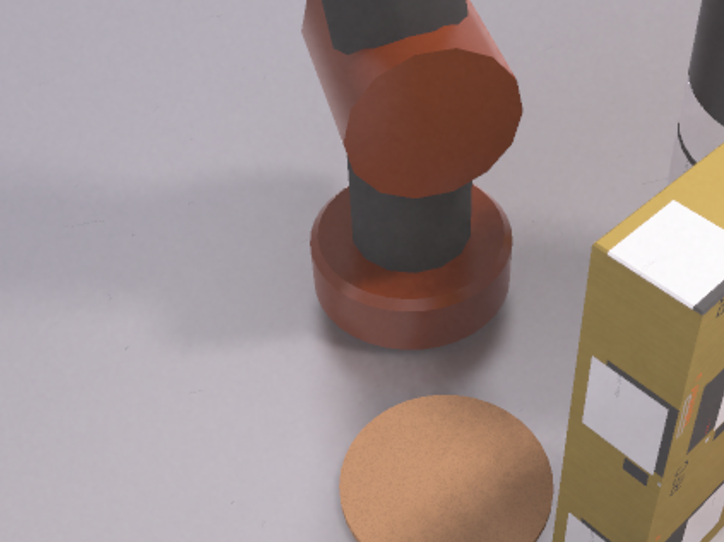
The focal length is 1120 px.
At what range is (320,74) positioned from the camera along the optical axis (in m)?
0.466

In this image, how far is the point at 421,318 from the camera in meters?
0.513

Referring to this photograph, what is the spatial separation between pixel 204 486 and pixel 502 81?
213 millimetres

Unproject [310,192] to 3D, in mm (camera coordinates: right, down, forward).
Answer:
(-28, -43, 614)

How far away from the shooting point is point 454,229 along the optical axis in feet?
1.680

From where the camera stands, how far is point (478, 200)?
55.2 centimetres

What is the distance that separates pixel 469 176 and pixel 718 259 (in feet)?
0.556

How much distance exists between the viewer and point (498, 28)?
0.716 m

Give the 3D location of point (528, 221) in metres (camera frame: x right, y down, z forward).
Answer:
(0.088, -0.026, 0.591)

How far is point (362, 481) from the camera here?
48.1cm

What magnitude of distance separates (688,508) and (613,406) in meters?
0.073

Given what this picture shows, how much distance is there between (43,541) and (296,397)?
0.122 meters

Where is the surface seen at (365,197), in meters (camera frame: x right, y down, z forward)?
(0.002, -0.033, 0.498)

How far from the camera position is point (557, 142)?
2.081 ft

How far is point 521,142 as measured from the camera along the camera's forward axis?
636 mm

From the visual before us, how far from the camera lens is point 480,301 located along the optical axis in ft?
1.710
